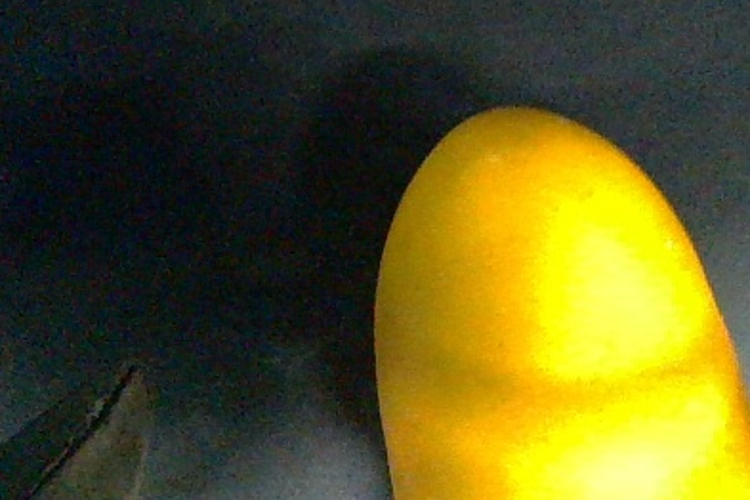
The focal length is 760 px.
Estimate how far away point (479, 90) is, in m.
0.17
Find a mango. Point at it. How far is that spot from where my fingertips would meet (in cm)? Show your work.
Where the fingertips would meet: pixel (445, 370), depth: about 10.0 cm
Mango: pixel (577, 401), depth: about 9.7 cm
Ahead = object depth - fingertip depth = 9.7 - 10.0 = -0.3 cm
Right of the fingertips: about 1.7 cm
Down from the fingertips: about 0.3 cm
Distance = sqrt(ahead^2 + right^2 + down^2) = sqrt((-0.3)^2 + 1.7^2 + 0.3^2) = 1.8 cm
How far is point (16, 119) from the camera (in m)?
0.16
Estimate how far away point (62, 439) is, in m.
0.08
